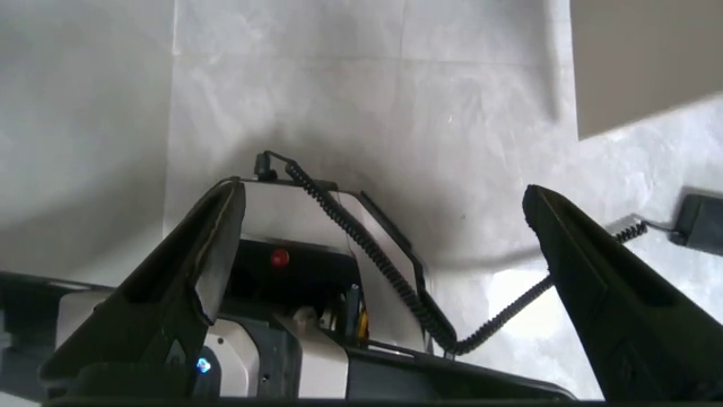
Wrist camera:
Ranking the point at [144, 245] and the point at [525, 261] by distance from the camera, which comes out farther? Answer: Of the point at [144, 245] and the point at [525, 261], the camera is farther from the point at [144, 245].
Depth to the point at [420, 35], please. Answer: The point at [420, 35] has a depth from the camera of 72.6 centimetres.
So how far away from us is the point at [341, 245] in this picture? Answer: The camera sees the point at [341, 245] at a depth of 71.3 centimetres.
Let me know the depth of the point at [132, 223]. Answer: Looking through the camera, the point at [132, 223] is about 87.9 centimetres away.
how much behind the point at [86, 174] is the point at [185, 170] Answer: The range offset of the point at [185, 170] beyond the point at [86, 174] is 13.4 centimetres.
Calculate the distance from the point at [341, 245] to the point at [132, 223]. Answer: The 3D distance between the point at [341, 245] and the point at [132, 223] comes to 53.4 centimetres.
